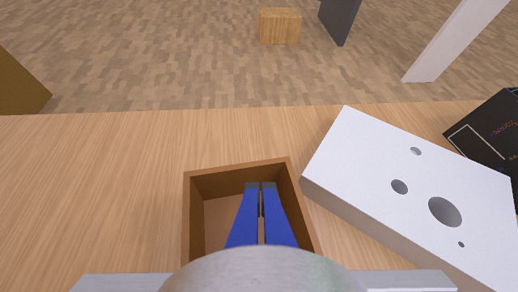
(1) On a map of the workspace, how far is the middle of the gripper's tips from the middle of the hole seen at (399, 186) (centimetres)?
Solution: 16.7 cm.
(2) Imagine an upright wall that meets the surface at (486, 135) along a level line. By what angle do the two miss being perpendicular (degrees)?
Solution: 90°.
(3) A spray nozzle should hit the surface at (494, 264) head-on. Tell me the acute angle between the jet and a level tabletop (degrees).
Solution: 90°.
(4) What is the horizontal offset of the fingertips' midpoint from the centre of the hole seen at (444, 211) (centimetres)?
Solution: 19.9 cm.
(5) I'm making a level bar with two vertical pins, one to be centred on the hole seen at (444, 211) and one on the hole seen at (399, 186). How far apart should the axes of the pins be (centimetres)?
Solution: 4.6 cm.
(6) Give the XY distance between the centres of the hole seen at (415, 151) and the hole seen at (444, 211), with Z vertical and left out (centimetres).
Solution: 7.7 cm.
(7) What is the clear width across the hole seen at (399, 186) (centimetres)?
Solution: 1.8 cm.
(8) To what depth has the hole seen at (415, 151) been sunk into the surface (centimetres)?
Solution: 0.7 cm.
